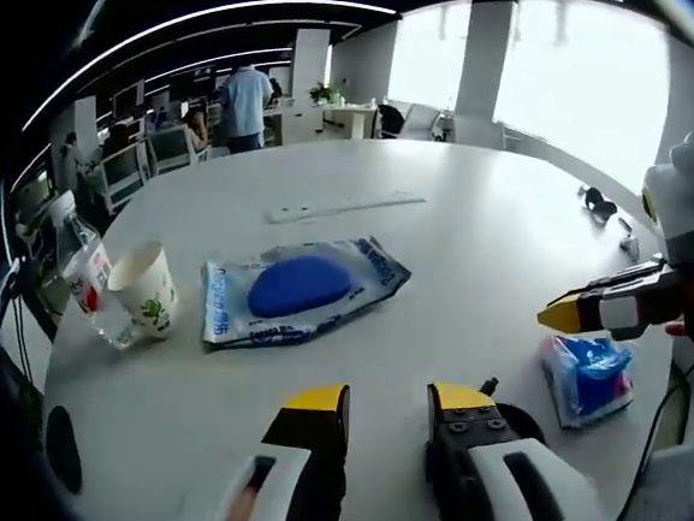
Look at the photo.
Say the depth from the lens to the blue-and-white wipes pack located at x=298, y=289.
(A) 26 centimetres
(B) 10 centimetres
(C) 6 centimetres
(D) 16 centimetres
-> A
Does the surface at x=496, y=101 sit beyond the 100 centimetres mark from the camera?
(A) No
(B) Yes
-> B
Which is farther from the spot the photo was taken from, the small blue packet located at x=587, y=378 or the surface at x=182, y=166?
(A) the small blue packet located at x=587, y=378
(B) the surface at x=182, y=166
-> B
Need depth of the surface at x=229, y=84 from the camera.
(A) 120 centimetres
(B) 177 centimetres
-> B
